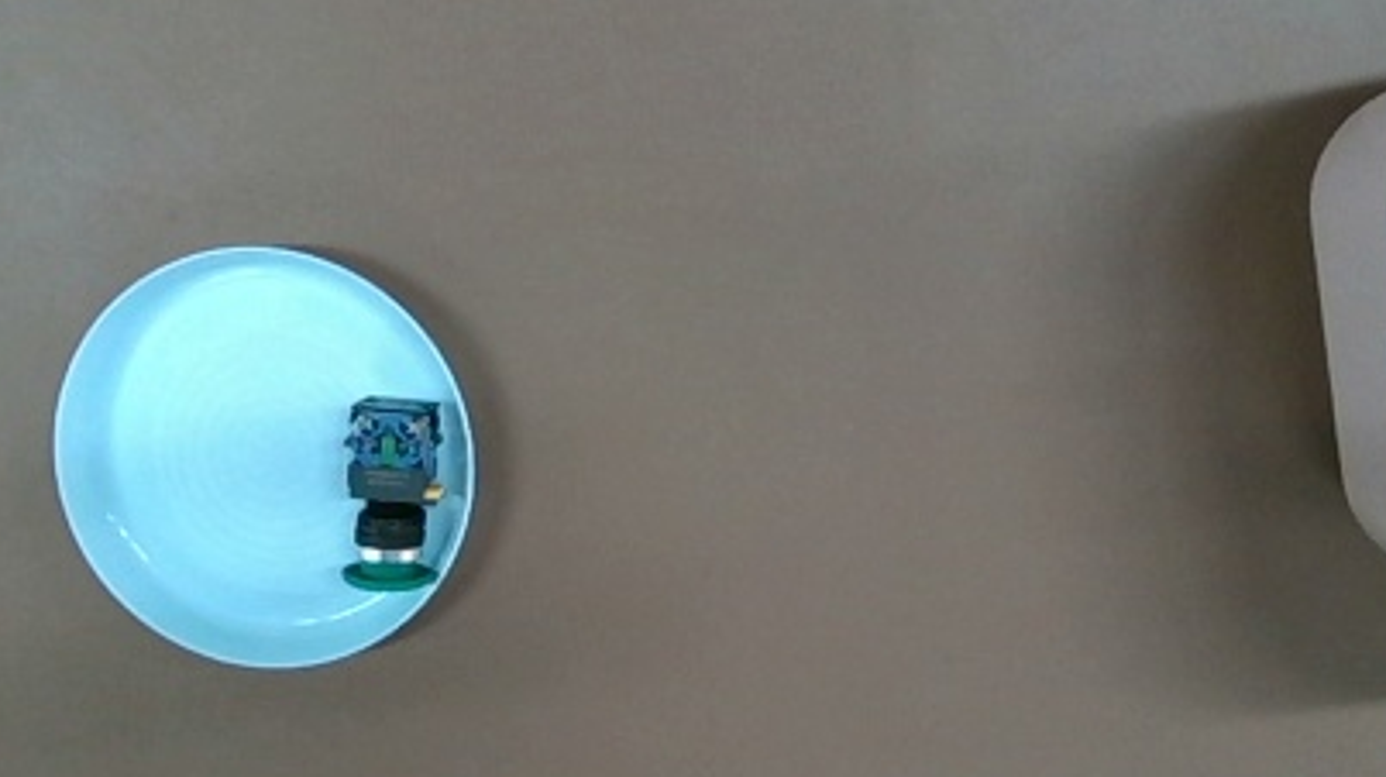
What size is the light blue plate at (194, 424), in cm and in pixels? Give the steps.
Real span ~ 18.5 cm
Edge pixels: (111, 304), (418, 610)
Apparent span = sqrt((418 - 111)**2 + (610 - 304)**2) = 433 px
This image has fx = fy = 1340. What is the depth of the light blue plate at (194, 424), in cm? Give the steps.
Distance = focal length * real span / apparent span = 1340 * 18.5 / 433 = 57.3 cm
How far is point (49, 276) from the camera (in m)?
0.58
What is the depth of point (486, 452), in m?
0.58
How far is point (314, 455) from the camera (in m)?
0.58
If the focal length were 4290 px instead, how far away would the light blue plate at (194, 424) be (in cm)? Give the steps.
Distance = focal length * real span / apparent span = 4290 * 18.5 / 433 = 183.3 cm
